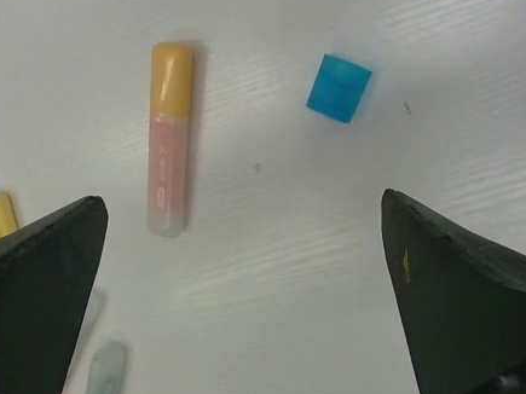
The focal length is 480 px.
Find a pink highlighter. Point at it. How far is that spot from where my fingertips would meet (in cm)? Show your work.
Where the fingertips would meet: pixel (241, 204), depth ≈ 14.9 cm
Pink highlighter: pixel (172, 57), depth ≈ 26.8 cm
Ahead = object depth - fingertip depth = 26.8 - 14.9 = 11.9 cm
Right of the fingertips ≈ -4.3 cm
Down from the fingertips ≈ -6.7 cm
Distance = √(ahead² + right² + down²) = √(11.9² + (-4.3)² + (-6.7)²) = 14.3 cm
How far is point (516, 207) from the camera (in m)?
0.250
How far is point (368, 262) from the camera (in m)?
0.276
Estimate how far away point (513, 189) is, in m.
0.249
